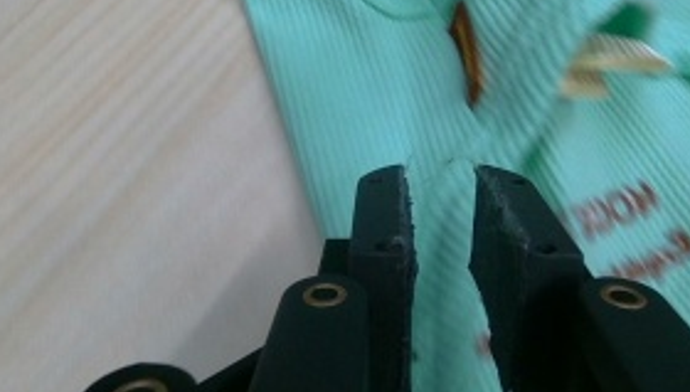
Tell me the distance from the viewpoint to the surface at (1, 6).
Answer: Close to 173mm.
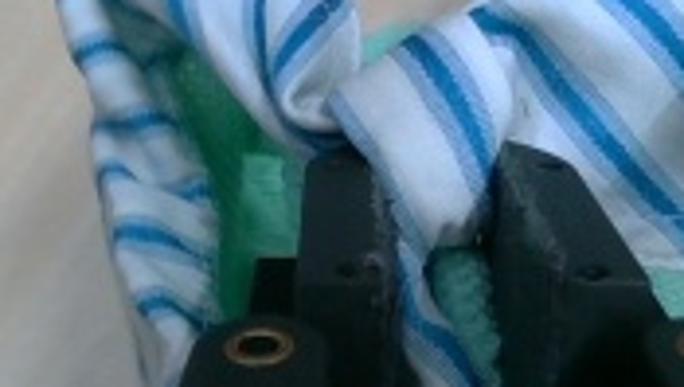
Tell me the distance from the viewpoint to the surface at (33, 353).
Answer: Close to 198mm.
